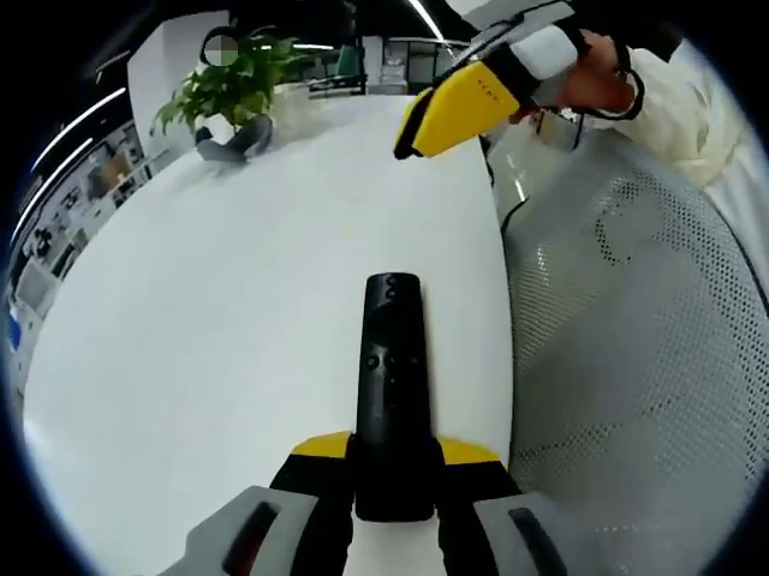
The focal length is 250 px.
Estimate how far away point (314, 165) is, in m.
0.335
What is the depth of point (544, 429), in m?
0.120
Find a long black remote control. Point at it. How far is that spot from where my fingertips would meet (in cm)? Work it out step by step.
Where the fingertips would meet: at (392, 404), depth: about 12.4 cm
Long black remote control: at (393, 443), depth: about 10.2 cm
Forward = object depth - fingertip depth = 10.2 - 12.4 = -2.2 cm
Right of the fingertips: about 0.1 cm
Down from the fingertips: about 1.1 cm
Straight-line distance = sqrt(forward^2 + right^2 + down^2) = sqrt((-2.2)^2 + 0.1^2 + 1.1^2) = 2.5 cm
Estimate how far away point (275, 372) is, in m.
0.145
